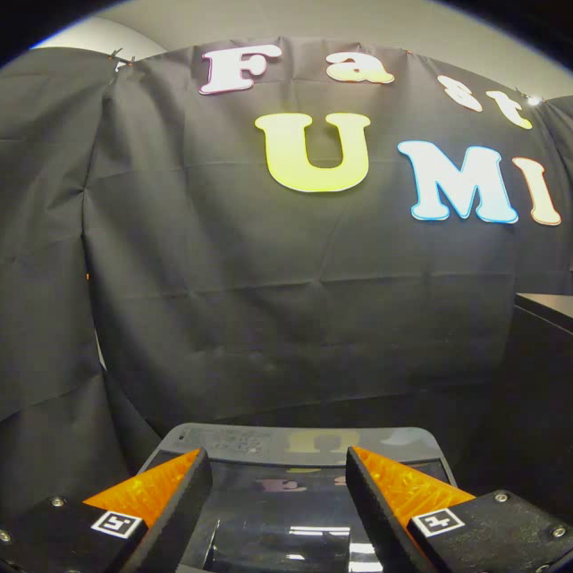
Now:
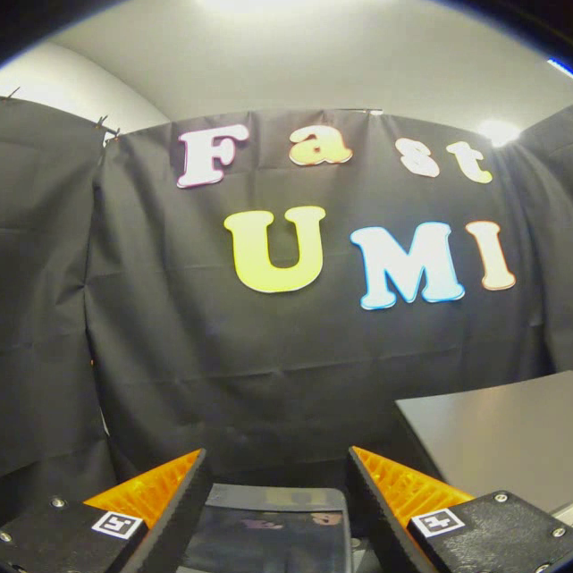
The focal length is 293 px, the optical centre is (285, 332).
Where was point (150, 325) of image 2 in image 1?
[162, 229]
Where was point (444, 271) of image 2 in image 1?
[497, 193]
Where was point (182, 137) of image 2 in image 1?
[206, 55]
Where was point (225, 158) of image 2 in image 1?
[255, 70]
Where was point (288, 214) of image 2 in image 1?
[329, 117]
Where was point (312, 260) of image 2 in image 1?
[357, 162]
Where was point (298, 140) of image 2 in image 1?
[335, 61]
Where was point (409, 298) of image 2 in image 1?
[463, 213]
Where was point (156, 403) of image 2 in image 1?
[166, 324]
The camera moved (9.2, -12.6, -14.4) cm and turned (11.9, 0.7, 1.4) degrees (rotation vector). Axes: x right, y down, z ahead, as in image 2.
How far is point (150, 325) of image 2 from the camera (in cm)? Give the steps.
Same point in image 1: (162, 229)
Lens distortion: too large to triangulate
Estimated depth ≈ 83.1 cm
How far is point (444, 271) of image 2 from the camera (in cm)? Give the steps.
Same point in image 1: (497, 193)
Lens distortion: too large to triangulate
Estimated depth ≈ 85.8 cm
